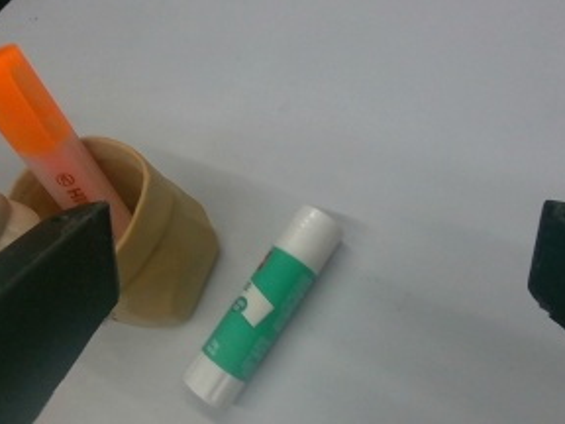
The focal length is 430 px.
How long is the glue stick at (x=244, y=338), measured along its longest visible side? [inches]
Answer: 3.7 inches
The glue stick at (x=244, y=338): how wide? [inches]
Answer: 0.9 inches
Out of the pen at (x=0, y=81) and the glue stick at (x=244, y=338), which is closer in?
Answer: the pen
